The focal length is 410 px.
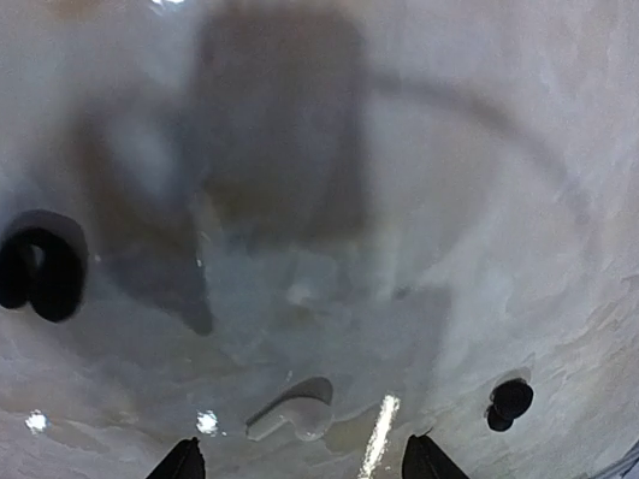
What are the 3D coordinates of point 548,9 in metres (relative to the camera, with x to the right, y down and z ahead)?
(0.064, -0.063, 0.089)

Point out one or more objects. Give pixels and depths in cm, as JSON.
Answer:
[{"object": "white earbud", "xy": [295, 415], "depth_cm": 13.9}]

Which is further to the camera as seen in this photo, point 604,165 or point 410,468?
point 604,165

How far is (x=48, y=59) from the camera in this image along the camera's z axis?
0.07m

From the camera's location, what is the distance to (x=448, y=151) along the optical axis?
0.10 m

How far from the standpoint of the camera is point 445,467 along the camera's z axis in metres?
0.07

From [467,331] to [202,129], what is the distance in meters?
0.11

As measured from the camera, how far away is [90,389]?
11.4cm

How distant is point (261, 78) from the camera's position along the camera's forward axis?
0.278ft

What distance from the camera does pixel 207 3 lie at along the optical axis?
0.243 feet

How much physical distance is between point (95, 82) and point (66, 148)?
0.056ft

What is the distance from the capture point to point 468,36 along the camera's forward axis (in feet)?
0.29

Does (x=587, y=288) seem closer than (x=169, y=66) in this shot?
No

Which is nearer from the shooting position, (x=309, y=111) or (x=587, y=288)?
(x=309, y=111)

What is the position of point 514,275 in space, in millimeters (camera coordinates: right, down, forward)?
(67, 12, 130)

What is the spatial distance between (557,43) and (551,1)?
12mm

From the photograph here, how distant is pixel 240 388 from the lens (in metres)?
0.13

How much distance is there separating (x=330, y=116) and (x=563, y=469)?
1.101 ft
